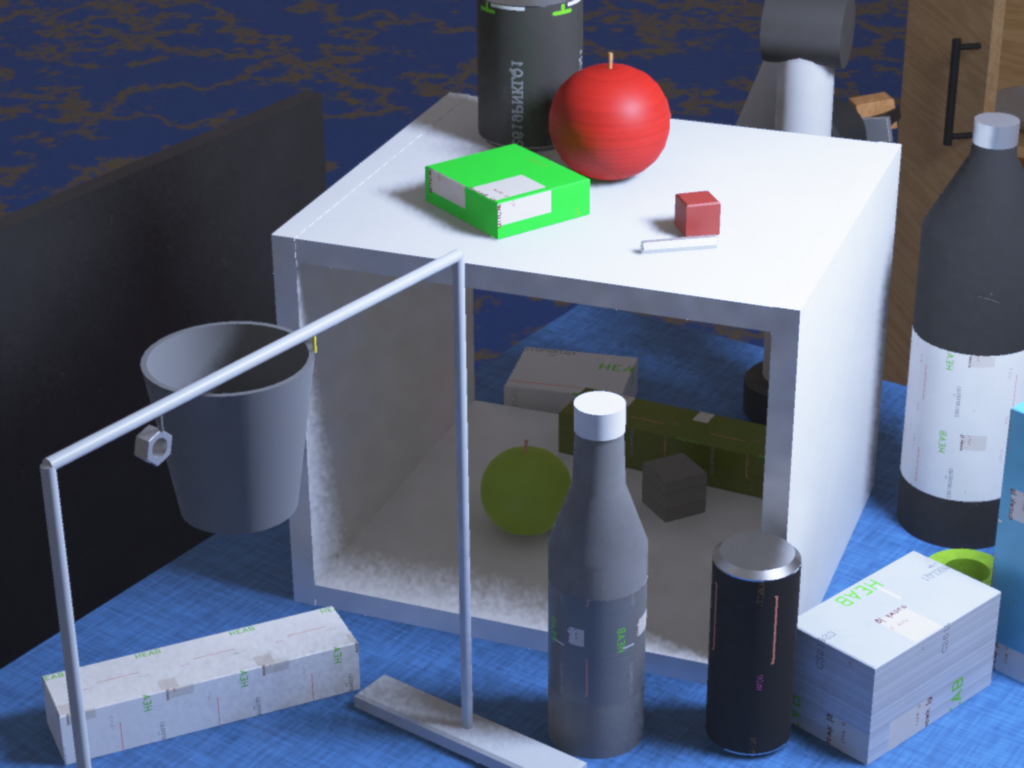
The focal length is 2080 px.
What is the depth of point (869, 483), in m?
1.57
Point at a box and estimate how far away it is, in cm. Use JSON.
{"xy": [206, 682], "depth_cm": 130.0}
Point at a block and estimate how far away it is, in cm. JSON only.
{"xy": [674, 487], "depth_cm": 149.8}
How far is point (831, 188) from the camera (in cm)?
139.4
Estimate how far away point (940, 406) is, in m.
1.46
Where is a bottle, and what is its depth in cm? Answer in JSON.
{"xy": [597, 594], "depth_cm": 123.1}
